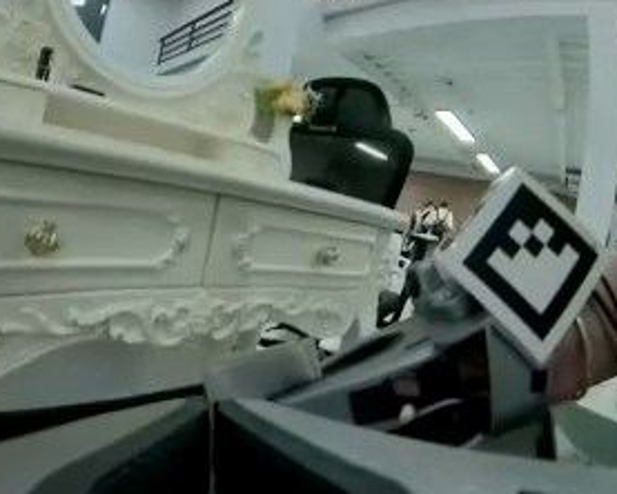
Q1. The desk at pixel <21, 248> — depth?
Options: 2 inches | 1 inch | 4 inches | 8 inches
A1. 8 inches

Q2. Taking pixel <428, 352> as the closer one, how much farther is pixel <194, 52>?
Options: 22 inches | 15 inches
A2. 22 inches

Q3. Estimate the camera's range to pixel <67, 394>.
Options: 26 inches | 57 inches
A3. 26 inches

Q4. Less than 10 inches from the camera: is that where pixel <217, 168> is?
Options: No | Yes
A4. No

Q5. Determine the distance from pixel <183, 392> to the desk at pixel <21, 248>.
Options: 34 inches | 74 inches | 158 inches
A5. 34 inches

